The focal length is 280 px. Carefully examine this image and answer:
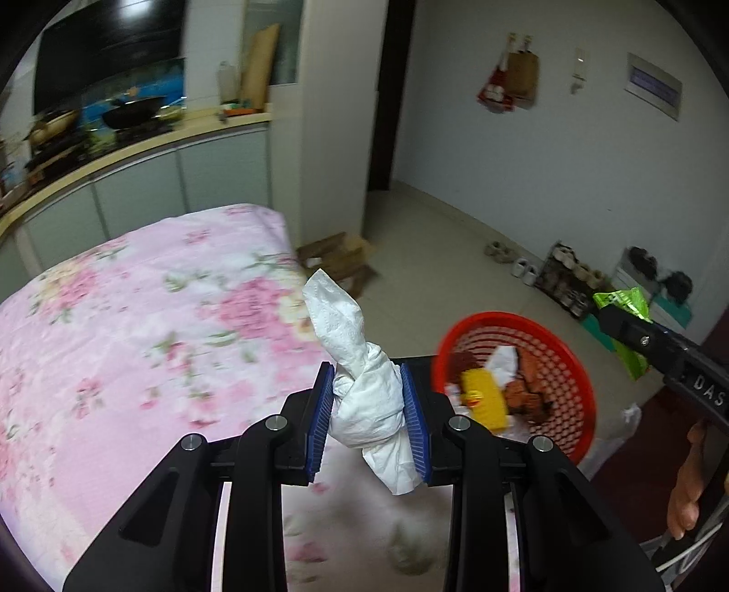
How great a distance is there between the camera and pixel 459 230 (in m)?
1.927

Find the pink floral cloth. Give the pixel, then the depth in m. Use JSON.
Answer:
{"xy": [137, 328], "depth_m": 0.215}

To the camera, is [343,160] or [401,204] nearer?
[343,160]

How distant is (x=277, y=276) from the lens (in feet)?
0.964

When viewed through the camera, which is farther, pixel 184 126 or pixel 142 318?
pixel 184 126

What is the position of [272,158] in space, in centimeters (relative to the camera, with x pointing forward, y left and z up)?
(100.7, 37.8, 59.6)

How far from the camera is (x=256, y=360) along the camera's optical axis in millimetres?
211

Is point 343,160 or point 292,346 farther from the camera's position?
point 343,160

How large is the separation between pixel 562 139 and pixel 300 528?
6.417 feet

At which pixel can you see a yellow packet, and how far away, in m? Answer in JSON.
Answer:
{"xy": [485, 401], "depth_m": 0.275}

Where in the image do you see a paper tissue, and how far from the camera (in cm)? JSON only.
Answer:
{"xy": [365, 392], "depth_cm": 10.2}

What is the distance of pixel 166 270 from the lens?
27.9cm

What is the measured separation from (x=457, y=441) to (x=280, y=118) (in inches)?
43.66

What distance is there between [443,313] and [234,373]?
3.857 feet

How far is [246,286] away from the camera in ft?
0.901

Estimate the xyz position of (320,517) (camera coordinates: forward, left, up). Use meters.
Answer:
(0.133, 0.027, -0.131)

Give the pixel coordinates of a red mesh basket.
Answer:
(570, 364)

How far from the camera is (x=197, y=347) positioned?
0.212 metres

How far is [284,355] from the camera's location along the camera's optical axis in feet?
0.717

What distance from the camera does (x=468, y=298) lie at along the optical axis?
1.376m

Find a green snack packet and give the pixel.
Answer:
(624, 305)

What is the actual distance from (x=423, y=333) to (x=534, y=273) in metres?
0.932
